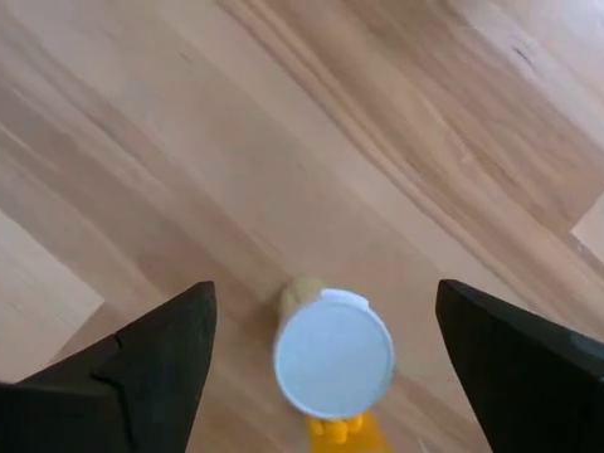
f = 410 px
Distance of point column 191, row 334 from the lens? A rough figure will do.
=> 85 millimeters
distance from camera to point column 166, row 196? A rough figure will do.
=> 142 millimeters
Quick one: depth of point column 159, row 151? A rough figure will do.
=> 143 millimeters
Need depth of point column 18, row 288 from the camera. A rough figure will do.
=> 141 millimeters
